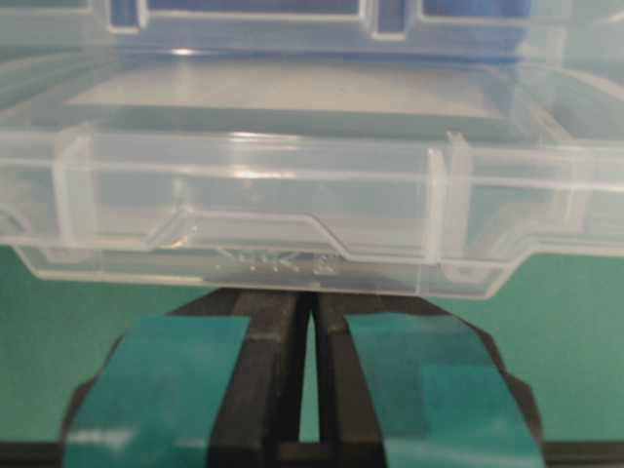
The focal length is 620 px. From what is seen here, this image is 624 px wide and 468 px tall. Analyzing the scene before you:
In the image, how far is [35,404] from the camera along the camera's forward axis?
12.19 inches

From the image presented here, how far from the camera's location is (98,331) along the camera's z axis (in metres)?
0.292

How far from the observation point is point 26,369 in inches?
11.98

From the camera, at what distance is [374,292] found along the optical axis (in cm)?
11.0

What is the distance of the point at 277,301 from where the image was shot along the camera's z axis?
4.11 inches

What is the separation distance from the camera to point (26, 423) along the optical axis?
12.37 inches
